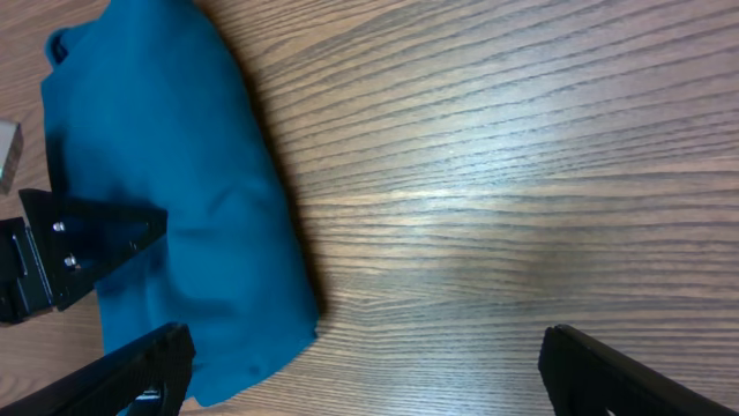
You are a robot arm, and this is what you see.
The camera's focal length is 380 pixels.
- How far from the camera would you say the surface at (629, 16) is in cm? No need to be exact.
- 20 cm
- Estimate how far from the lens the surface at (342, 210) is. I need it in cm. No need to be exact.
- 27 cm
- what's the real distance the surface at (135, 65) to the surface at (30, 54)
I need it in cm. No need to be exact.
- 24 cm
